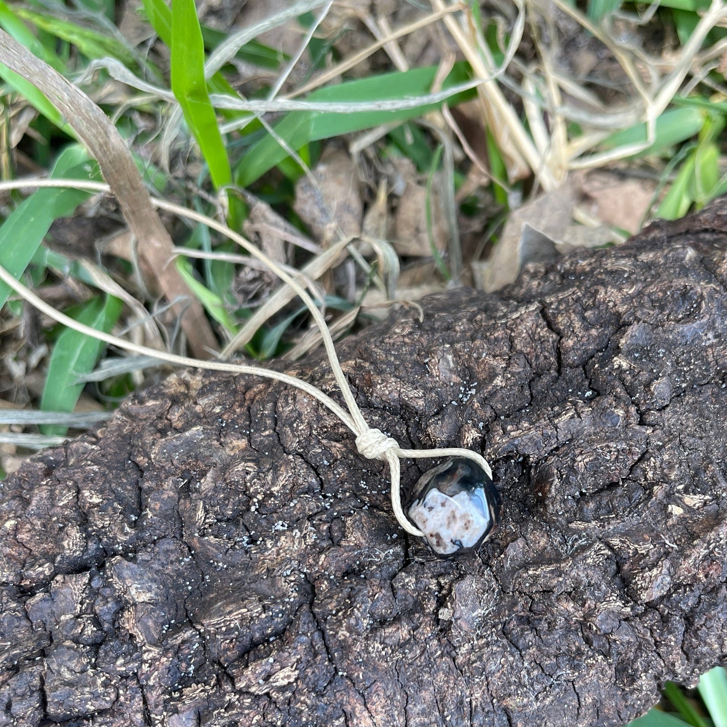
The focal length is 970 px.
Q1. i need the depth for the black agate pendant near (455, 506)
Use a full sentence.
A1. The estimated depth of the black agate pendant near (455, 506) from the camera is 12.7 centimetres.

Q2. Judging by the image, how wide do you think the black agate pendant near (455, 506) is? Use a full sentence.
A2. The real-world width of the black agate pendant near (455, 506) is close to 1.4 centimetres.

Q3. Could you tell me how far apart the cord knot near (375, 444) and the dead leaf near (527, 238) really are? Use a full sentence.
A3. Between the cord knot near (375, 444) and the dead leaf near (527, 238), the distance is 5.7 centimetres.

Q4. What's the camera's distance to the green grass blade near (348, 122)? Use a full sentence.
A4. Measured from the camera, the green grass blade near (348, 122) is 17.6 centimetres away.

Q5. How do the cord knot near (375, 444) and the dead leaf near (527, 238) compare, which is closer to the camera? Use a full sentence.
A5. Of the cord knot near (375, 444) and the dead leaf near (527, 238), nearest the camera position is the cord knot.

